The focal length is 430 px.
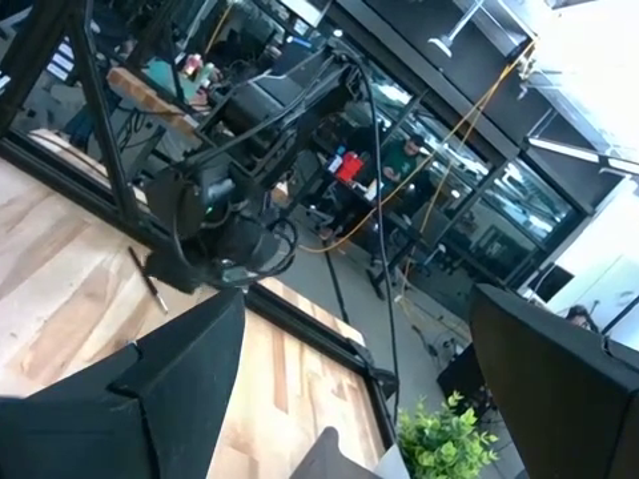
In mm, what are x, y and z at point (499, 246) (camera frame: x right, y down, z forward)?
(1950, 79, 4647)

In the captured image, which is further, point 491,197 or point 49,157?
point 491,197

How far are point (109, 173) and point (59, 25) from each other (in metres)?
0.20

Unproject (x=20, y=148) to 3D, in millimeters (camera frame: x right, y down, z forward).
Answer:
(-442, -135, 638)

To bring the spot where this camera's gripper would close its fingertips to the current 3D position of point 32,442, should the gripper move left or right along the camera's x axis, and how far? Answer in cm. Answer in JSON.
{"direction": "left", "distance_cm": 3.9}

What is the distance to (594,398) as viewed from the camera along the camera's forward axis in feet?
0.21

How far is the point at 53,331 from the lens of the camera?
43.3 centimetres

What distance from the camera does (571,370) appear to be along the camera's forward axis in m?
0.07

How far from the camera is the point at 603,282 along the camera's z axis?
3.85 meters

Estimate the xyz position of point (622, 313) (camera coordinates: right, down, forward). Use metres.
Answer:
(2.600, 0.634, 3.649)

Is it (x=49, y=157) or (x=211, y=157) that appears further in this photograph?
(x=49, y=157)

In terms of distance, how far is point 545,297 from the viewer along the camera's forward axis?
3.98 m

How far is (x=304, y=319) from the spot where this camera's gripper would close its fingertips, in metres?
0.72

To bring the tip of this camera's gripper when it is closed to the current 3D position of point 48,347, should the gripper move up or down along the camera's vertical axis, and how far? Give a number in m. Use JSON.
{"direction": "down", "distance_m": 0.085}

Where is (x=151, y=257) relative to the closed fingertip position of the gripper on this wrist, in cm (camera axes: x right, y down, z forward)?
(-18.9, 0.1, 34.8)

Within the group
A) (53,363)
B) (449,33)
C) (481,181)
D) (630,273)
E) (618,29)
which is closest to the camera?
(53,363)

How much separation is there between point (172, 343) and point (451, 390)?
3729 millimetres

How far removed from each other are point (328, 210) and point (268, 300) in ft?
12.02

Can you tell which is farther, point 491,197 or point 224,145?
point 491,197

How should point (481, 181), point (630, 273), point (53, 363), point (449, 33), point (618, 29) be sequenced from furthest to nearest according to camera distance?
point (481, 181) → point (449, 33) → point (630, 273) → point (618, 29) → point (53, 363)

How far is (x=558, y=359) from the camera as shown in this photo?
0.07 m

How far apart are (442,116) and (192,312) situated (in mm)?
4583

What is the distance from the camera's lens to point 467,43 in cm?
412.3

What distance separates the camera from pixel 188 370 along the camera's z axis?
0.241ft

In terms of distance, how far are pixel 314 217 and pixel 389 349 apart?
5.288 ft

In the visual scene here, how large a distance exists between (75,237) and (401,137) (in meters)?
4.09

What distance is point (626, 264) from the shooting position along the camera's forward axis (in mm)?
3803
